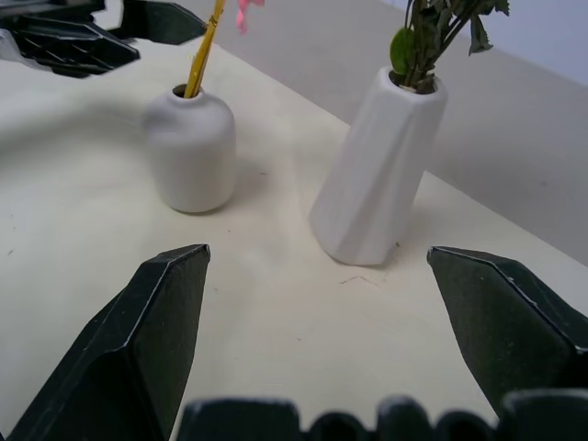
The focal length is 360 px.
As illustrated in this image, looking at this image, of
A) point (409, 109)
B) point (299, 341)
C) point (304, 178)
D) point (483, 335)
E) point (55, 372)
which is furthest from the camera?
point (304, 178)

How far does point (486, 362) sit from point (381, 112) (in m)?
0.167

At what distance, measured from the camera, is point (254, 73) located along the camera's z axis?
478 mm

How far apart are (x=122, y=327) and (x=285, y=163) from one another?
0.319m

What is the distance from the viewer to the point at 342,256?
0.287 metres

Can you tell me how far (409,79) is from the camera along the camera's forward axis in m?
0.211

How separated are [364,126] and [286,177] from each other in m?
0.138

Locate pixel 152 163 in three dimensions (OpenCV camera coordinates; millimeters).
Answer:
(-105, -44, 279)

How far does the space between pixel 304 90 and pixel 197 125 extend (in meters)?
0.249

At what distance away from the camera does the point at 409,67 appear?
20.7cm

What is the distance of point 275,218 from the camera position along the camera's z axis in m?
0.319

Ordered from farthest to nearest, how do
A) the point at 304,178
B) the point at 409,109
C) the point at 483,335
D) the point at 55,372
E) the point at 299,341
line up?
the point at 304,178 → the point at 299,341 → the point at 409,109 → the point at 483,335 → the point at 55,372

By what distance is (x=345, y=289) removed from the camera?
0.281 meters

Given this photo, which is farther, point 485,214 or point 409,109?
point 485,214

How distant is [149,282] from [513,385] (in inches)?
2.86

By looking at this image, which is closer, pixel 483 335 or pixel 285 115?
pixel 483 335

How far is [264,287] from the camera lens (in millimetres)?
273

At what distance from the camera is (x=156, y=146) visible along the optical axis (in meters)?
0.262

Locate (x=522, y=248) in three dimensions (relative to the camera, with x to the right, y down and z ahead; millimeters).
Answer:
(216, 26, 334)

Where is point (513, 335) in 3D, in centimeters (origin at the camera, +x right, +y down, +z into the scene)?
(4.3, 2.2, 6.9)

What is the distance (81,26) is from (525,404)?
238 mm

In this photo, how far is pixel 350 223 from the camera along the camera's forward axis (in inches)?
10.28

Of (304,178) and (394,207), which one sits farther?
(304,178)
